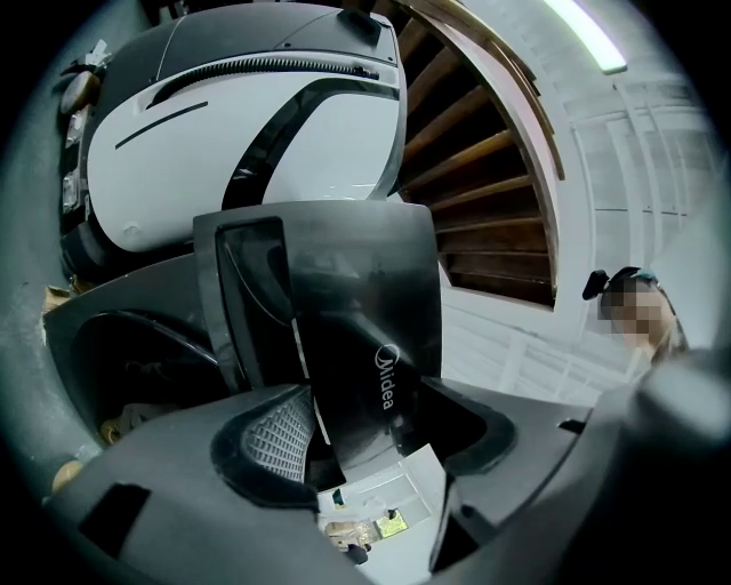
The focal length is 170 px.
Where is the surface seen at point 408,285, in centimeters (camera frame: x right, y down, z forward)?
(2.5, -0.5, 9.6)

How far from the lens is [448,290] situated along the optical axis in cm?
200.6

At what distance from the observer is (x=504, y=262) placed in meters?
1.294

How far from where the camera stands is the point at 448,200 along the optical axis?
4.150 feet

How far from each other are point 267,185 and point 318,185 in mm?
115

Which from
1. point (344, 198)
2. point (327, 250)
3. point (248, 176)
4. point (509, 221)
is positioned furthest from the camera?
point (509, 221)

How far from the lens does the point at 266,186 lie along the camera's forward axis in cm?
31.0

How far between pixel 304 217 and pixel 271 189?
36.0 cm

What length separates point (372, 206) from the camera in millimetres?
85

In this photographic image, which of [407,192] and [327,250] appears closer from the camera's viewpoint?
[327,250]

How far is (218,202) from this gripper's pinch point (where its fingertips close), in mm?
436

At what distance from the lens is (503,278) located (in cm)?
133.7

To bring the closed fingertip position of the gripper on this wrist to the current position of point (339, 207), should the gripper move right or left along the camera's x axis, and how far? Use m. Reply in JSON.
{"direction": "left", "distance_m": 0.020}

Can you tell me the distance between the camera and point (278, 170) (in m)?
0.294

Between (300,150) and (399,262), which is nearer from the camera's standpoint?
(399,262)

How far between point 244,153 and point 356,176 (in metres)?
0.254

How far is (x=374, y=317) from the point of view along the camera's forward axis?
8.8cm

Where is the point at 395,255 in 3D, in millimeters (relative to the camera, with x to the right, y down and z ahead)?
(18, -21, 92)

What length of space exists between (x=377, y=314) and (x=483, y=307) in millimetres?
1928

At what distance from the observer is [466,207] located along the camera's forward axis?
125.5 cm

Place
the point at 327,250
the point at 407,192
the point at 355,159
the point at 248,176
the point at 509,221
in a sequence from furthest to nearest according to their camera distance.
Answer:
1. the point at 407,192
2. the point at 509,221
3. the point at 355,159
4. the point at 248,176
5. the point at 327,250

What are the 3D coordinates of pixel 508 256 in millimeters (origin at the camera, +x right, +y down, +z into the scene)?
(1283, -335, 1242)

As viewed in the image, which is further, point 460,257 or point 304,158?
point 460,257

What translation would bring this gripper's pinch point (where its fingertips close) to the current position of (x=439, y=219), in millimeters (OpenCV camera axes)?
(757, -807, 1474)

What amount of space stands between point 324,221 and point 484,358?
8.011 feet

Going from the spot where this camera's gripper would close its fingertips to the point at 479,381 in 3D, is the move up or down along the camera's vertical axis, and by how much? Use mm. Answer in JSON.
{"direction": "down", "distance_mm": 1097}

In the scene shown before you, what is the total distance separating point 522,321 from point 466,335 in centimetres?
94.8
